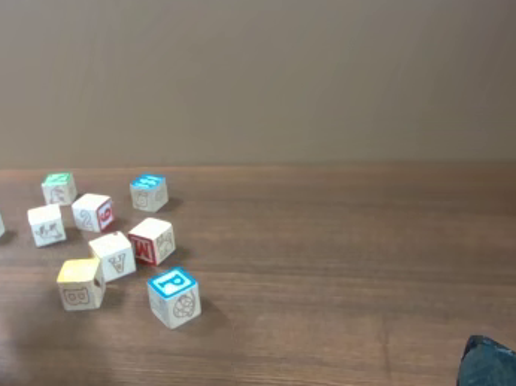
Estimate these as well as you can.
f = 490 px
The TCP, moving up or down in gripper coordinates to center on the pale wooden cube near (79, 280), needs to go 6.3 inches down.
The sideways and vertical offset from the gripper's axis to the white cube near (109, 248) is 4.1 inches left and 6.2 inches down.
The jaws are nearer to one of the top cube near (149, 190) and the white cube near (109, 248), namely the white cube.
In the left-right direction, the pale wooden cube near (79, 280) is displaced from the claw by 4.7 inches left.
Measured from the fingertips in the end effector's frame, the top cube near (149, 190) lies 3.4 inches left, 6.1 inches down and 15.9 inches forward.
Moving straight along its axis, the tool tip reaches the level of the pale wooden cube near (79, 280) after 9.6 inches.
